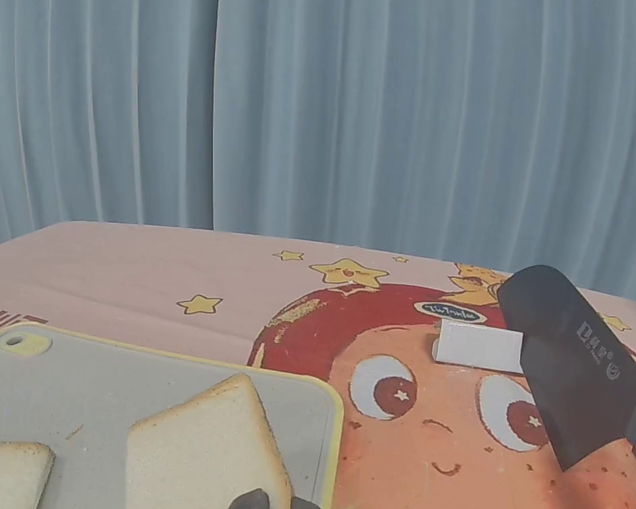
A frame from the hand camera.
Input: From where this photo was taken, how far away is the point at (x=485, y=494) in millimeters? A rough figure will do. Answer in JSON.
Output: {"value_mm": 125}
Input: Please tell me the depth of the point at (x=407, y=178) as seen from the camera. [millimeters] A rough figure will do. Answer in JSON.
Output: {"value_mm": 897}
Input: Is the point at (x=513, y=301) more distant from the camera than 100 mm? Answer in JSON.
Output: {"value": true}
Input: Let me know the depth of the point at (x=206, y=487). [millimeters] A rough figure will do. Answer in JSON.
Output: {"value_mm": 84}
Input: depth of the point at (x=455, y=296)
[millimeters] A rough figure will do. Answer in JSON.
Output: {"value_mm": 337}
